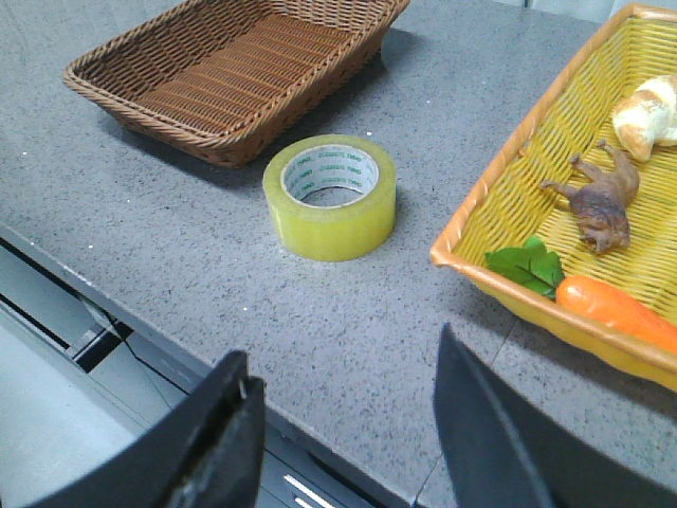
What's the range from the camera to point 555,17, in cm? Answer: 68.8 cm
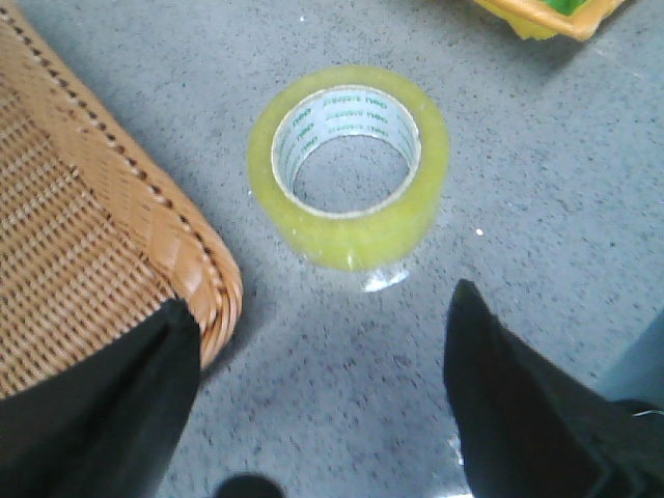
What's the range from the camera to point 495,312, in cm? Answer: 28.0 cm
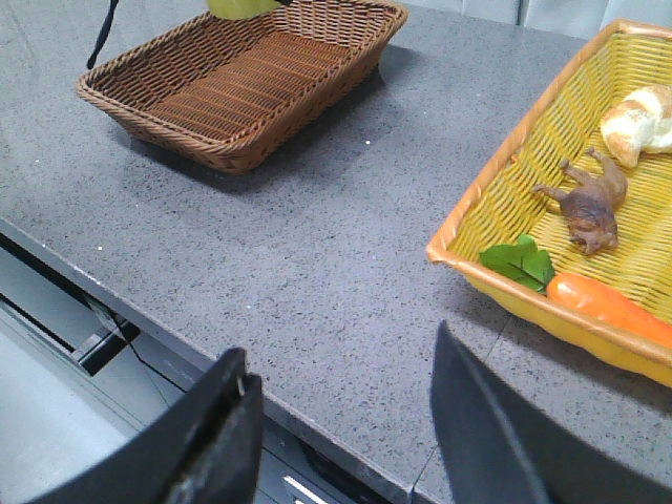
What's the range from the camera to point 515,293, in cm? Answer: 32.5 cm
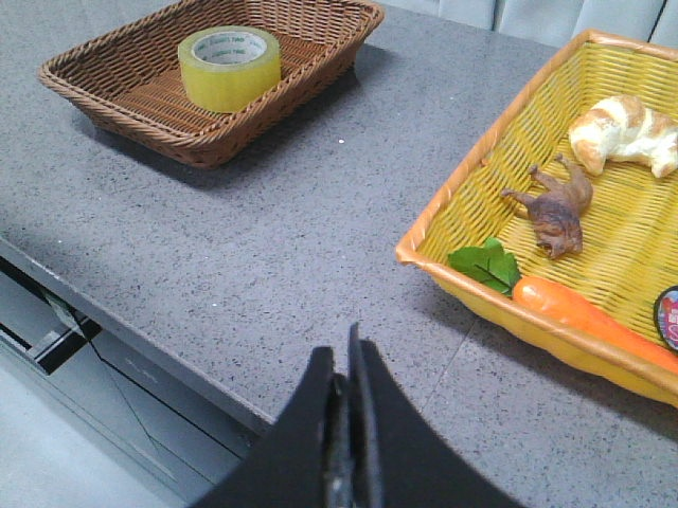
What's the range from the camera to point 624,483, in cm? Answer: 31.4 cm
